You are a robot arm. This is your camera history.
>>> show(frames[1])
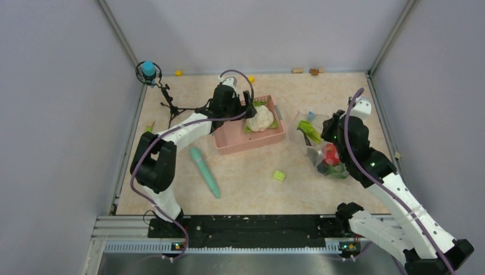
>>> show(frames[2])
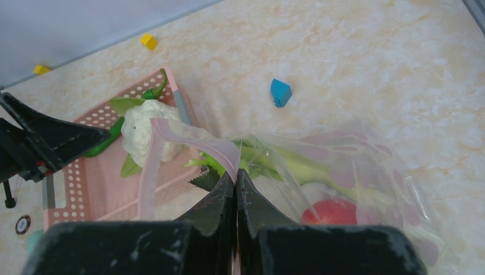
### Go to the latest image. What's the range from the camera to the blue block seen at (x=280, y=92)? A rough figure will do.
0.40 m

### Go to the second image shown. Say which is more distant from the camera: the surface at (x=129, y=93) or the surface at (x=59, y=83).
The surface at (x=59, y=83)

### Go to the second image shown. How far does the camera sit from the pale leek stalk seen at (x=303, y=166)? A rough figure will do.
0.37 m

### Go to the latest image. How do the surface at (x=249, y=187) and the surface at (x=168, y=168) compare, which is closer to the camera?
The surface at (x=249, y=187)

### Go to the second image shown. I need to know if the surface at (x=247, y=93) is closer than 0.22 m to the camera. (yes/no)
No

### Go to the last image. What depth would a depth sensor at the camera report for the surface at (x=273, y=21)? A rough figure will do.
0.49 m

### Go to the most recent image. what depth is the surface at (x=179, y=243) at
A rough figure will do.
0.03 m

